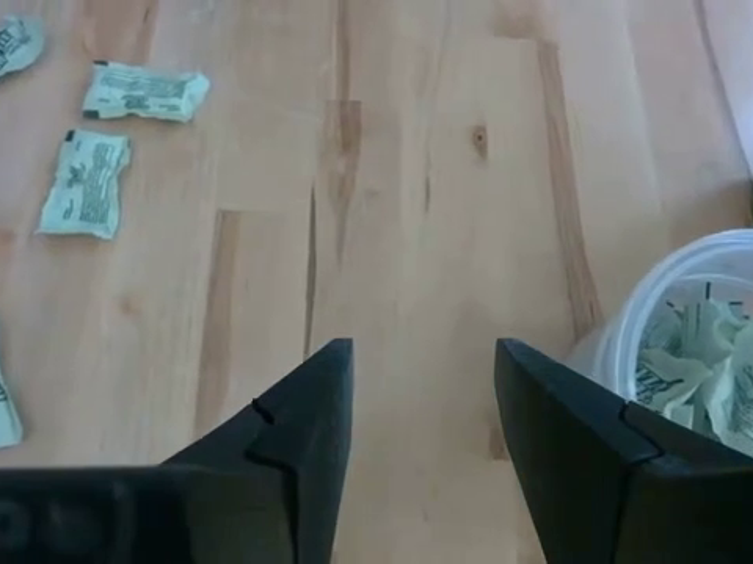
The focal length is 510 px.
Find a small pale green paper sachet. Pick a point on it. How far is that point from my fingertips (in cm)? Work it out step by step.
Where the fingertips would meet: at (437, 366), depth ~ 10.9 cm
Small pale green paper sachet: at (82, 202), depth ~ 23.1 cm
Forward = object depth - fingertip depth = 23.1 - 10.9 = 12.2 cm
Right of the fingertips ~ -14.9 cm
Down from the fingertips ~ -5.3 cm
Total distance = sqrt(forward**2 + right**2 + down**2) = sqrt(12.2**2 + (-14.9)**2 + (-5.3)**2) = 20.0 cm
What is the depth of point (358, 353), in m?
0.222
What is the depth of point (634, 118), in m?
0.273
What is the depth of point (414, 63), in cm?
27.3
